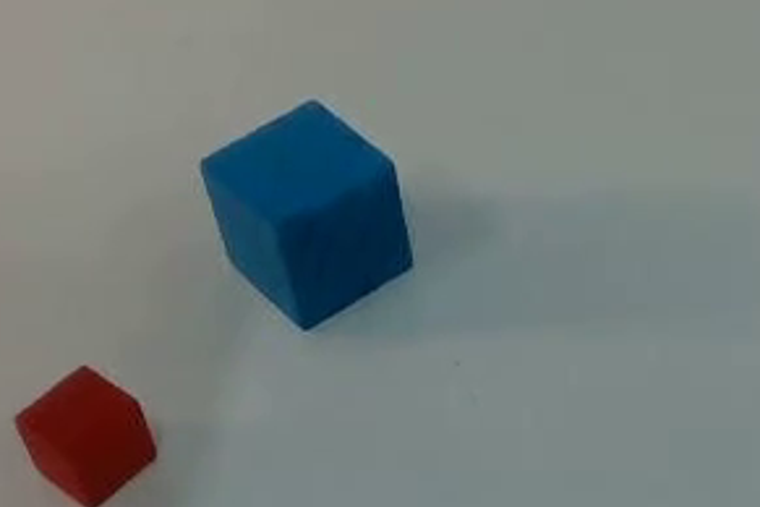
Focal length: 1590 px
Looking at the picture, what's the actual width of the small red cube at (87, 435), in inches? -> 1.5 inches
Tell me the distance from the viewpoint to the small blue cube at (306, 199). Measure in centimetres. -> 52.8 centimetres
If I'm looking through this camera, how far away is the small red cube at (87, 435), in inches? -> 19.7 inches
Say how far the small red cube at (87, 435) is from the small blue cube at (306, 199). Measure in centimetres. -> 10.6 centimetres
